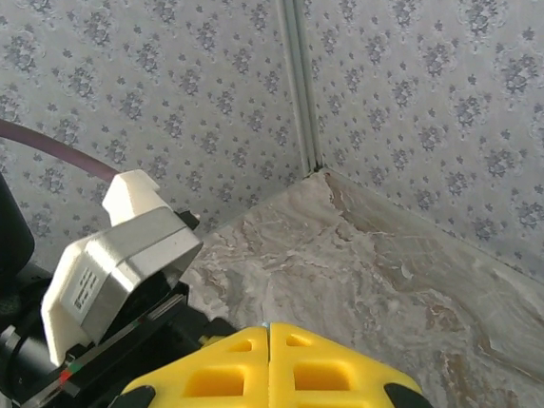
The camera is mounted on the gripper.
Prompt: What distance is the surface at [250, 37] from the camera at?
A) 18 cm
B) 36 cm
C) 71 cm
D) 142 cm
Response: C

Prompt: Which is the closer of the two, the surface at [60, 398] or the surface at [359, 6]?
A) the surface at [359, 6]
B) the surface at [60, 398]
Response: B

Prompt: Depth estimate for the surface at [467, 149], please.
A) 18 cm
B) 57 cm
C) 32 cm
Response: B

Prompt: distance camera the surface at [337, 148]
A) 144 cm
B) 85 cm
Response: B

